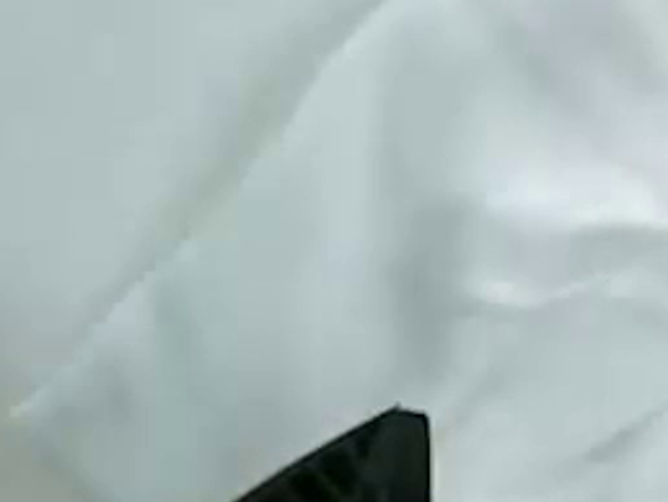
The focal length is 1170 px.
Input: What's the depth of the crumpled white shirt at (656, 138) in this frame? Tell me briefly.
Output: Roughly 22 centimeters from the viewpoint.
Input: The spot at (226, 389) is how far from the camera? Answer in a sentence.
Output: It's roughly 25 centimeters from the lens.
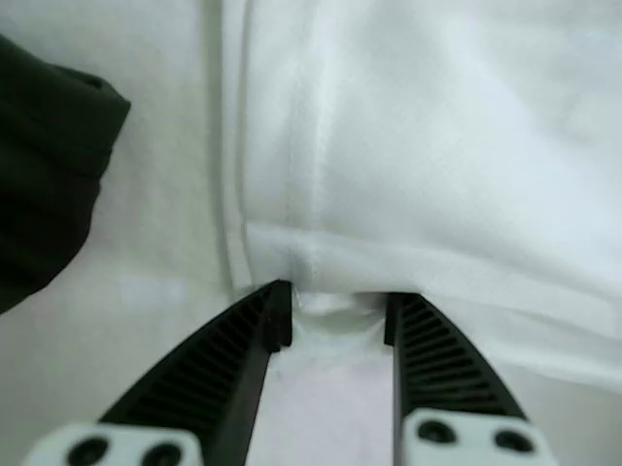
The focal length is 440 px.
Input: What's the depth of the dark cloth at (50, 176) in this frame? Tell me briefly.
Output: Roughly 10 centimeters from the viewpoint.
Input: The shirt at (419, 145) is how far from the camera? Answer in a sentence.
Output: It's roughly 11 centimeters from the lens.
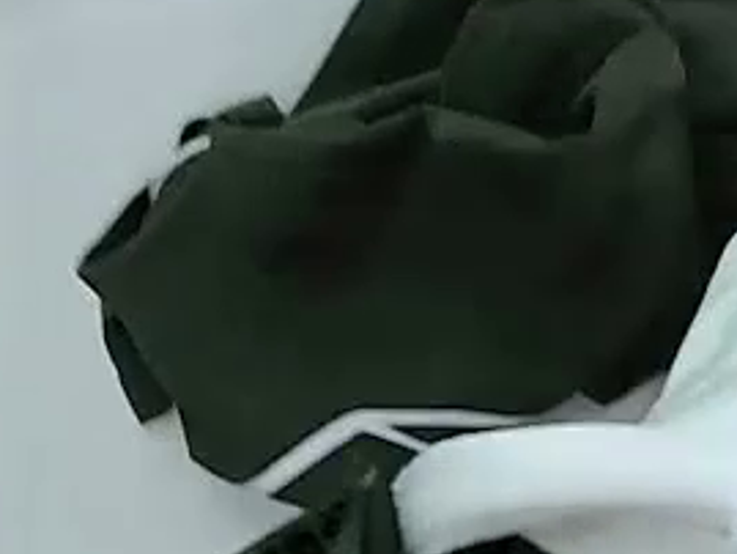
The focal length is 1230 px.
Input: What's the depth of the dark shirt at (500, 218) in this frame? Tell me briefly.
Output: Roughly 26 centimeters from the viewpoint.
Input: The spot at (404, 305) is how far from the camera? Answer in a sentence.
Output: It's roughly 29 centimeters from the lens.
